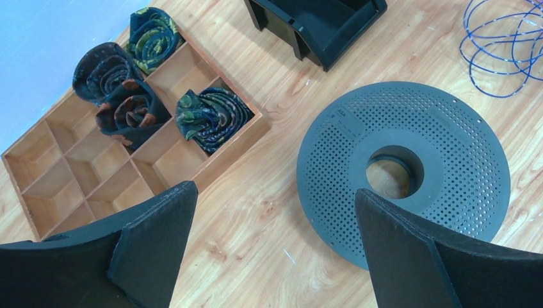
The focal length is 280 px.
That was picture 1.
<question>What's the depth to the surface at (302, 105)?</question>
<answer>I'd estimate 389 mm.</answer>
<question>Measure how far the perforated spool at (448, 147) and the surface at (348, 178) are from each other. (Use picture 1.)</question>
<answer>roughly 101 mm</answer>
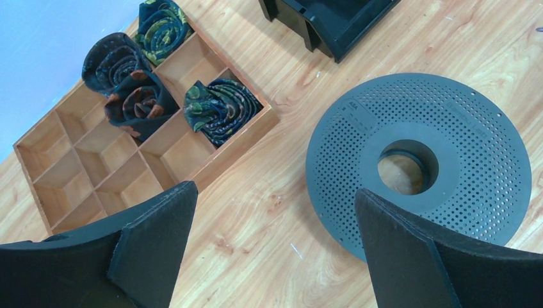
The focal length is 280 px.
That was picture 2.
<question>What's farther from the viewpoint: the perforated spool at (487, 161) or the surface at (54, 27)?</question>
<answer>It's the surface at (54, 27).</answer>
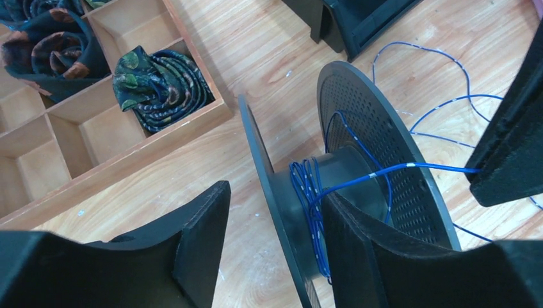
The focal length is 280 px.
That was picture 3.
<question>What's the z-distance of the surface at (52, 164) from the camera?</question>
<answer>It's about 326 mm away.</answer>
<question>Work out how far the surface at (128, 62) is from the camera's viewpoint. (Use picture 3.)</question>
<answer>That's 273 mm.</answer>
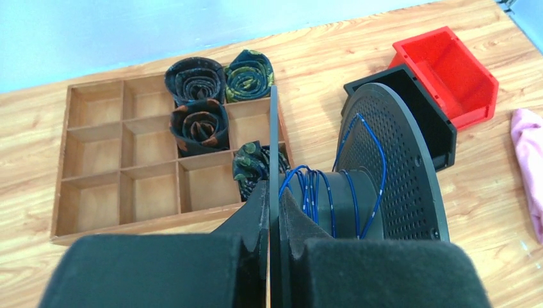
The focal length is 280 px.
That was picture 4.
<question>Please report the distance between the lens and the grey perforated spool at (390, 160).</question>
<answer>Depth: 145 mm.</answer>
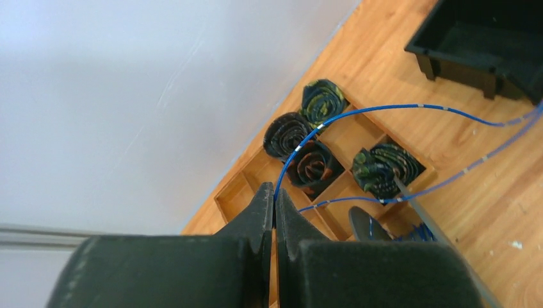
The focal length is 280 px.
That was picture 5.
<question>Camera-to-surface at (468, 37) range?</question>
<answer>It's 446 mm away.</answer>
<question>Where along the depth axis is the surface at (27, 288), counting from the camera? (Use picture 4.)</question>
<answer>Roughly 384 mm from the viewpoint.</answer>
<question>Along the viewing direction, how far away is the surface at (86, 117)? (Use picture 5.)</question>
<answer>It's about 443 mm away.</answer>
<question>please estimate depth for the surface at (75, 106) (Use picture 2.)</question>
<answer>452 mm.</answer>
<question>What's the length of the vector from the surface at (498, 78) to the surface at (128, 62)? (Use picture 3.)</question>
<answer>They're about 407 mm apart.</answer>
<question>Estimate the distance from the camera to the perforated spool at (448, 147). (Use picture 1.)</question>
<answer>It's 269 mm away.</answer>
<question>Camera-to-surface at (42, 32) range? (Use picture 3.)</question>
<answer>Looks like 292 mm.</answer>
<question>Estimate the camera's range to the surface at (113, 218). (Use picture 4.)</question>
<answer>About 420 mm.</answer>
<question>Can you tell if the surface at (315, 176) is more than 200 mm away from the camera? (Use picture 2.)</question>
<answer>Yep</answer>
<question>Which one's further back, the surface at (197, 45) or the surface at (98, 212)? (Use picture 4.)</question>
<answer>The surface at (197, 45) is farther.</answer>
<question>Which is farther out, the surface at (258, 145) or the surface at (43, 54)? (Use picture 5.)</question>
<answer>The surface at (258, 145) is the more distant one.</answer>
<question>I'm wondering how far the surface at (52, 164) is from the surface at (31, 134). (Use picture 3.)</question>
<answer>Roughly 40 mm in a straight line.</answer>
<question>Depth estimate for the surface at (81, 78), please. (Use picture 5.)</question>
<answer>Somewhere near 408 mm.</answer>
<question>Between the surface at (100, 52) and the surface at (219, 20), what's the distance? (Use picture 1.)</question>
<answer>I get 190 mm.</answer>
